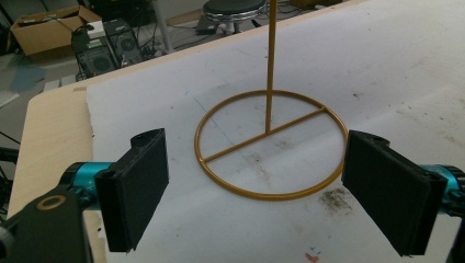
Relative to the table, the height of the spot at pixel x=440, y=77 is 0.0 cm.
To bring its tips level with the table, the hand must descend 9.9 cm.
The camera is 18.3 cm above the table.
